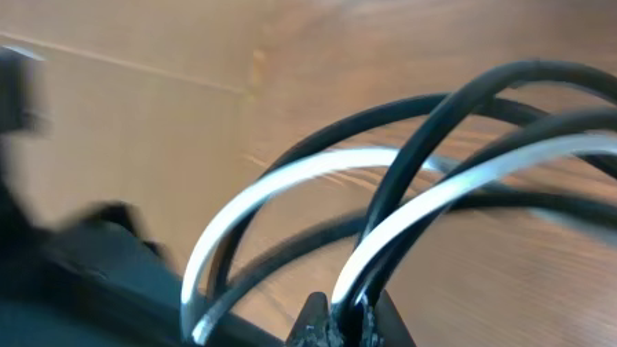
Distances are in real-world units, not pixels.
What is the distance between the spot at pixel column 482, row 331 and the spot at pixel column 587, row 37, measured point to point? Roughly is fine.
9 inches
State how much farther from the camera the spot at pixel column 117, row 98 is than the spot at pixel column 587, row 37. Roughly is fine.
18 inches
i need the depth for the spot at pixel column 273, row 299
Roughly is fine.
26 inches
